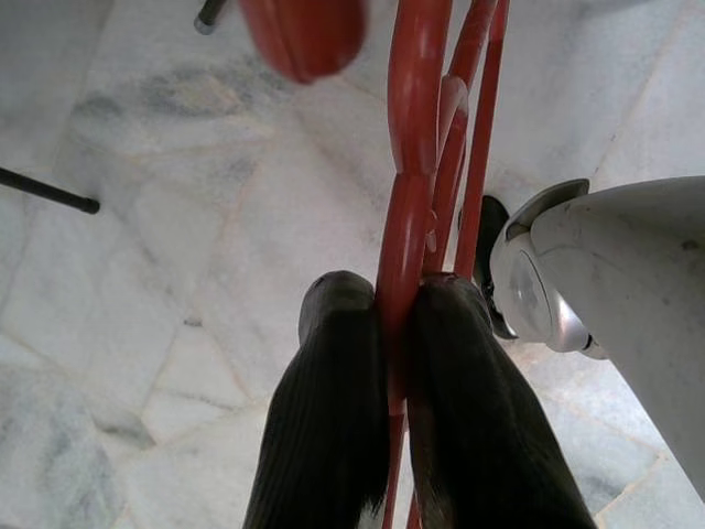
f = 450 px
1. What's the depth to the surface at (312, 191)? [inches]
25.2 inches.
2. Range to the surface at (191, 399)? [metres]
0.736 metres.
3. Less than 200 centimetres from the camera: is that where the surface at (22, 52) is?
Yes.
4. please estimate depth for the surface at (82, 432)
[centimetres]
80.4 centimetres.
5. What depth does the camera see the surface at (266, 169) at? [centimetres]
65.0 centimetres.
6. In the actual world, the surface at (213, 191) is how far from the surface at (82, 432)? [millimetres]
516 millimetres.
